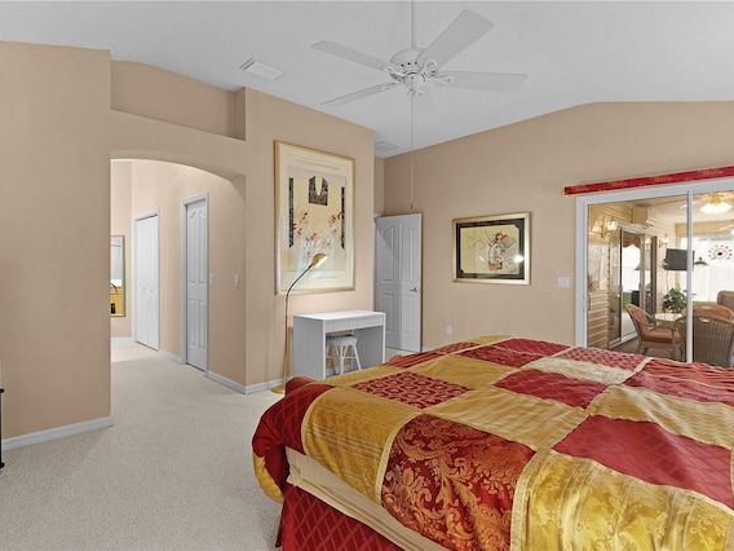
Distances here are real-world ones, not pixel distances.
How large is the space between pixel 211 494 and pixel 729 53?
14.3 feet

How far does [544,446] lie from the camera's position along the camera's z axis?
125 cm

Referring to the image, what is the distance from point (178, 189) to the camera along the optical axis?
209 inches

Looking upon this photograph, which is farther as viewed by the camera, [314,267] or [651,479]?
[314,267]

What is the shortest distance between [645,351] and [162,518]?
442 centimetres

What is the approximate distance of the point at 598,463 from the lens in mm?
1144

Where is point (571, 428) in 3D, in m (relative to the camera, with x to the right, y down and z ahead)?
(0.67, 0.50, 1.39)

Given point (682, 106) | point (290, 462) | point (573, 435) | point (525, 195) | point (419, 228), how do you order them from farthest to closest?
point (419, 228) > point (525, 195) > point (682, 106) > point (290, 462) > point (573, 435)

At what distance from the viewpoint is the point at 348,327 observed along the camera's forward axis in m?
4.27

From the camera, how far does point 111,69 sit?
3426mm

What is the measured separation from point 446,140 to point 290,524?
5076 millimetres

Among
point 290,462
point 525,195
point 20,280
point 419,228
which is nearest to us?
point 290,462

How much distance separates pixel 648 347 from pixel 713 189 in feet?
5.20

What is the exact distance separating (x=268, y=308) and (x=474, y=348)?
92.7 inches

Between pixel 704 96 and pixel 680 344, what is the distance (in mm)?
2238

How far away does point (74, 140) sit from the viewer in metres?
3.11

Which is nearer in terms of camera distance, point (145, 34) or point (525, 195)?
point (145, 34)

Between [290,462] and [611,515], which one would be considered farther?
[290,462]

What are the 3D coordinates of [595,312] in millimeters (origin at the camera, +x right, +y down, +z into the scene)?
(2441, 394, 4550)

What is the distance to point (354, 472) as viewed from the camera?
144 cm

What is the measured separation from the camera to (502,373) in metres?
2.06

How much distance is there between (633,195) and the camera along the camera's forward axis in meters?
4.21

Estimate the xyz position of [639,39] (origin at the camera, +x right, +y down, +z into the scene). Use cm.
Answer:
(188, -163, 294)
